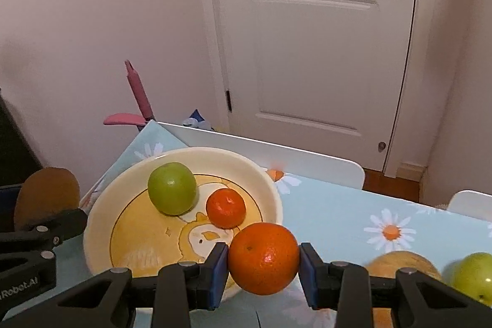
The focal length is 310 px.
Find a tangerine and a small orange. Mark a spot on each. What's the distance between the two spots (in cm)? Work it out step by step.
Tangerine: at (225, 206), depth ≈ 29.5 cm
Small orange: at (264, 250), depth ≈ 12.4 cm
Difference in the image plane ≈ 3.5 cm
Depth difference = 29.5 − 12.4 = 17.1 cm
Total distance = √(difference in the image plane² + depth difference²) = √(3.5² + 17.1²) = 17.5 cm
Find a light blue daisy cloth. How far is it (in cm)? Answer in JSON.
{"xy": [353, 225], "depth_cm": 30.9}
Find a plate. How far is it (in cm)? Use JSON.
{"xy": [127, 233], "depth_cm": 31.1}
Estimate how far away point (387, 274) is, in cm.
20.6
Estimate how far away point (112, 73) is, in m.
0.83
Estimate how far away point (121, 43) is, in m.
0.83
